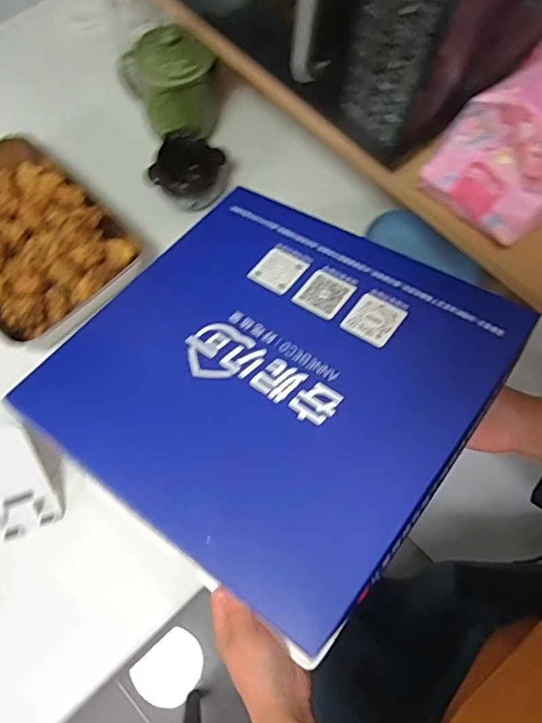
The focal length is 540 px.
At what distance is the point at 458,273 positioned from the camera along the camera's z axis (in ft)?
2.210

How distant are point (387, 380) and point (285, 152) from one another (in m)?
0.490

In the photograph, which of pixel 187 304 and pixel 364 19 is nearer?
pixel 187 304

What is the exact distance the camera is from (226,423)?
348 millimetres

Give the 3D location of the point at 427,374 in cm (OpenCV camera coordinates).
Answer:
(10.2, 0.8, 35.7)

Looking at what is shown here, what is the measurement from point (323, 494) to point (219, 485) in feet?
0.212

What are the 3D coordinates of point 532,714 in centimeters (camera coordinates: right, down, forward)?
(12.2, 16.6, 25.1)

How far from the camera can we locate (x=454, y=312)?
37.6 cm

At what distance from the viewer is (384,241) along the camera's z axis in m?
0.687

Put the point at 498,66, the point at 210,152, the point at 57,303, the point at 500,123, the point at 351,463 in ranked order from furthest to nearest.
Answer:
the point at 210,152, the point at 57,303, the point at 498,66, the point at 500,123, the point at 351,463

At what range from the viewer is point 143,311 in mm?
386

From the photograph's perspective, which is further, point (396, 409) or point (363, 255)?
point (363, 255)

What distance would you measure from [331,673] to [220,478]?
44.7 cm

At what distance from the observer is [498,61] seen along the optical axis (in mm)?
540

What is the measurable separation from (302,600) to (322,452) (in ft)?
0.290

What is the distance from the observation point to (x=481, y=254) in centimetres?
53.9

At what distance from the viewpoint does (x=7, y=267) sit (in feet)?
2.050

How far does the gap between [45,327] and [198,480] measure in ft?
1.180

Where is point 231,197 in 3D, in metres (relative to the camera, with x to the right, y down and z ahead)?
(-0.034, -0.140, 0.463)

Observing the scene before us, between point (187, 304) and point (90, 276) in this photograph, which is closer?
point (187, 304)

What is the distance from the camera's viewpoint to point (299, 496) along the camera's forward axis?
32.4 cm

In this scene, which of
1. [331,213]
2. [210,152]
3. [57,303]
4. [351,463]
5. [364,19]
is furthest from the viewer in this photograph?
[331,213]

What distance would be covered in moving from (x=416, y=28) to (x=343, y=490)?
0.338 meters
